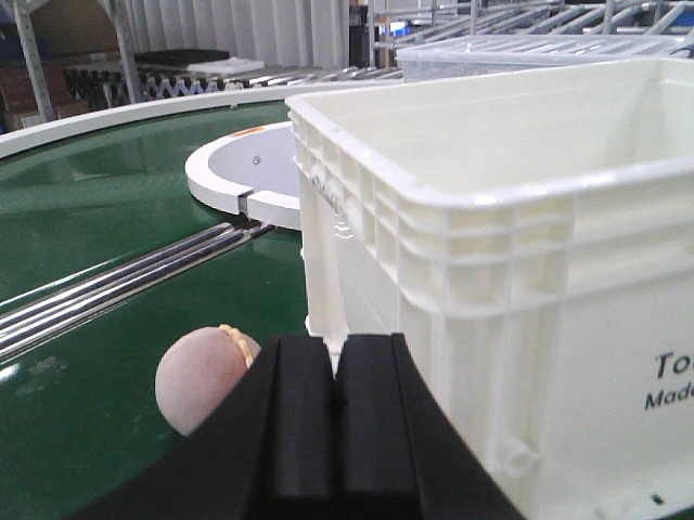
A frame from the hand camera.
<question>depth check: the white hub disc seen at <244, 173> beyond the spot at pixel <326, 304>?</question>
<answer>yep</answer>
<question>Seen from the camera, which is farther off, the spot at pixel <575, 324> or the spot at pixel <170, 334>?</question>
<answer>spot at pixel <170, 334></answer>
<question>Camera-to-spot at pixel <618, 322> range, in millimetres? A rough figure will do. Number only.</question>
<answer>255</answer>
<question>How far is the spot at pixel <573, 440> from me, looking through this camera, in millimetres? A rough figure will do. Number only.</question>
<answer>280</answer>
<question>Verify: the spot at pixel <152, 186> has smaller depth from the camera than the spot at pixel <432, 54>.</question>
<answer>yep</answer>
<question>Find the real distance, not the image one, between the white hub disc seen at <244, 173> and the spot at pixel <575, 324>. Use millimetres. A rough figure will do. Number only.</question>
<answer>958</answer>
